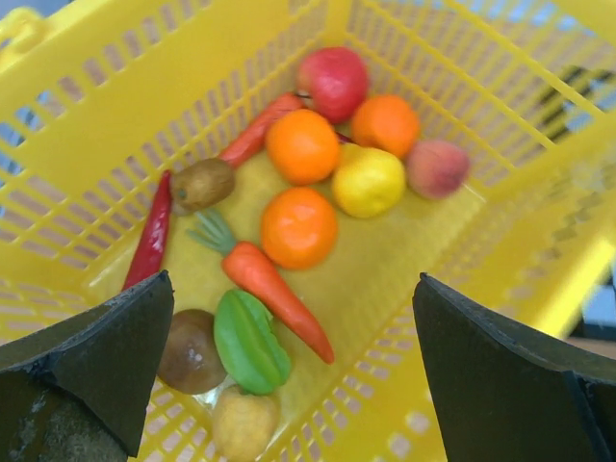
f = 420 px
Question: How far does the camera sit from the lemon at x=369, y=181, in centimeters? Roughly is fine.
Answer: about 40 cm

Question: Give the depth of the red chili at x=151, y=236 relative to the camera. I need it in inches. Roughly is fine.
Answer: about 16 in

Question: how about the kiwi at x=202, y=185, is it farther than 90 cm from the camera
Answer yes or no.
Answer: no

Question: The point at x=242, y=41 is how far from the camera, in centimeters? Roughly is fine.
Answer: about 36 cm

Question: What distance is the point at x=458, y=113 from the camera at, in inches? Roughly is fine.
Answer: about 17 in

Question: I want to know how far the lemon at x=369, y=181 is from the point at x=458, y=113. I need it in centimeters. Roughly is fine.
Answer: about 12 cm

